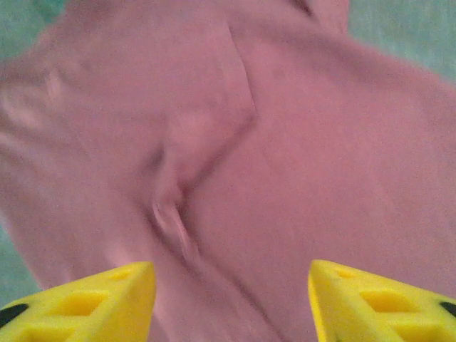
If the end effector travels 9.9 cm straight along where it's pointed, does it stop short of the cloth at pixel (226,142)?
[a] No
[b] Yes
b
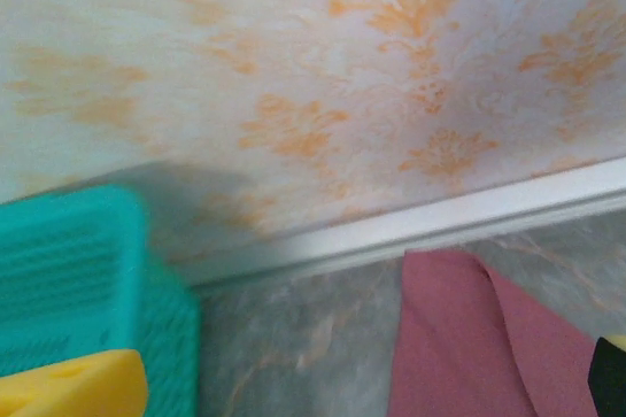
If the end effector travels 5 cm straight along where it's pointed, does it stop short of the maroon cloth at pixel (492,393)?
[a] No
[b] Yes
b
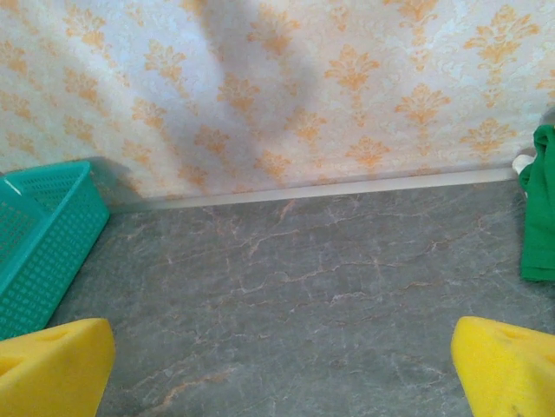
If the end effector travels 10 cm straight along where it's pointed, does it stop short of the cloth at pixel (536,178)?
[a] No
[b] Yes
b
